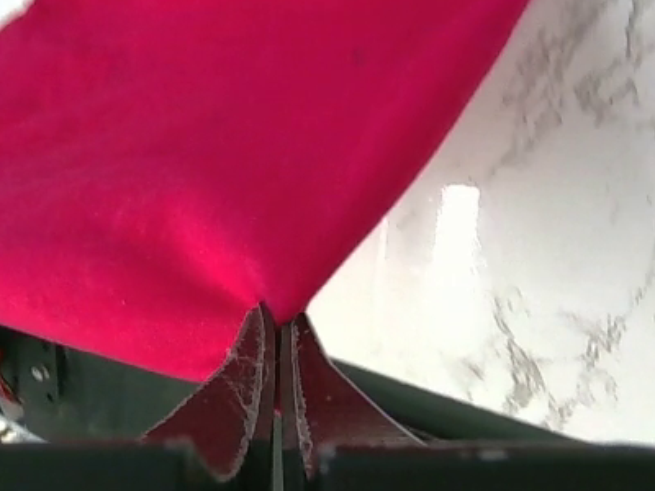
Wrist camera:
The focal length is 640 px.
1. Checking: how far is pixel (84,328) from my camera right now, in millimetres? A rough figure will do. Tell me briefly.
About 184 mm from the camera.
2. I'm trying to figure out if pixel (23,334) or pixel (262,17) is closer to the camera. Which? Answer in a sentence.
It's pixel (262,17).
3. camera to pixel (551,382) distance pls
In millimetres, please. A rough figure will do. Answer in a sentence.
The camera is 269 mm from pixel (551,382).
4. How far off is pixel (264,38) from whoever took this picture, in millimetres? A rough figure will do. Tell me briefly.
Maybe 261 mm.
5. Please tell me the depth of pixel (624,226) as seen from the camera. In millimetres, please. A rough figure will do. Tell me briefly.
239 mm, roughly.
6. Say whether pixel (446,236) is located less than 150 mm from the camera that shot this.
No.
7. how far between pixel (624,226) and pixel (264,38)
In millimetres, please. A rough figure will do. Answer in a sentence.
I get 157 mm.
